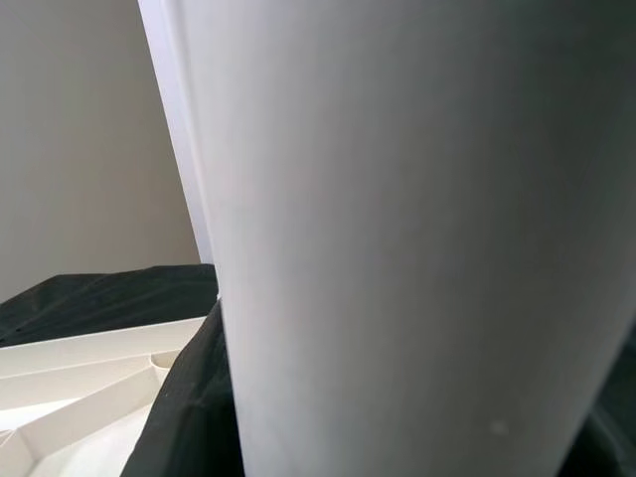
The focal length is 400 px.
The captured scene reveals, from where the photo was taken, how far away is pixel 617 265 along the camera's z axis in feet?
0.178

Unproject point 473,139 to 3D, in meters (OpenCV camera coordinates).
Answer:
(0.017, -0.010, 0.045)

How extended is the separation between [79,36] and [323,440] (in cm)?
92.9

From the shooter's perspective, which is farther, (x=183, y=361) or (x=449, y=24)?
(x=183, y=361)

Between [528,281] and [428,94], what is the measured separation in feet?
0.088

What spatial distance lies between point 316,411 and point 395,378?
0.52 inches

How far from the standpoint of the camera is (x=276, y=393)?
0.198ft

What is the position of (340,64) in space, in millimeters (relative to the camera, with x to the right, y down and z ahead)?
(2, -19, 44)

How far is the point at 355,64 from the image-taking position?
0.044 meters

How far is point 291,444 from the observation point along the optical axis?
2.46 inches

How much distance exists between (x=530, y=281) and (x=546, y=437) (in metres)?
0.028

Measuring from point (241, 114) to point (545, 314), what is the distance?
0.047 m

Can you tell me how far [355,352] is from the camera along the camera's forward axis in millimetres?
55

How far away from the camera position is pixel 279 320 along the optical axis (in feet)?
0.184

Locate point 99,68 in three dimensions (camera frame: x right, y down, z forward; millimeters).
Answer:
(-423, -320, 778)

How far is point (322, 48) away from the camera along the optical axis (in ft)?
0.144

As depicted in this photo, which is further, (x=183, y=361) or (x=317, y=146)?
(x=183, y=361)

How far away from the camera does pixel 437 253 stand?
5.0cm

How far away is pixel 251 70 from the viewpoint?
0.047 meters

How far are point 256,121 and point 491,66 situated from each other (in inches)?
1.06
